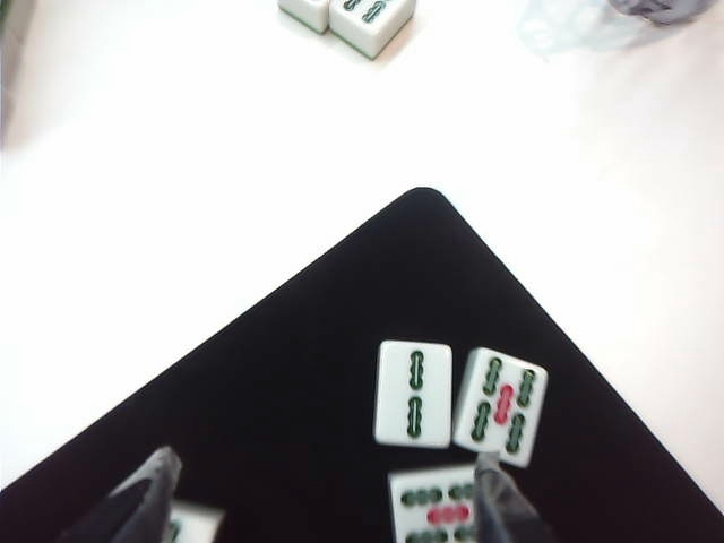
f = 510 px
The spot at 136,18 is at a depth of 29.1 cm.
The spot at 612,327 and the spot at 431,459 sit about 11.5 cm from each other.
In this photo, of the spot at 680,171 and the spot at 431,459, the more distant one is the spot at 680,171.
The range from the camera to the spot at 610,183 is 28.5 cm.
